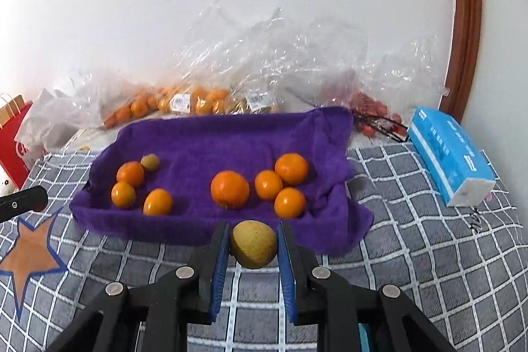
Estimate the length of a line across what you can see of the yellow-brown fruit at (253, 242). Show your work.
Real size: about 2.4 cm
Edges: (253, 220), (253, 269)
Size in pixels = 269 - 220 = 49 px
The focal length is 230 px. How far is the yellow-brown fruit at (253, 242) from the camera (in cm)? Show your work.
Distance from the camera = focal length * real size / size in pixels = 230 * 2.4 / 49 = 11.3 cm
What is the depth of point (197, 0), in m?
0.392
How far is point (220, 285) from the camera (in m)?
0.078
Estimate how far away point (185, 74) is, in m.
0.440
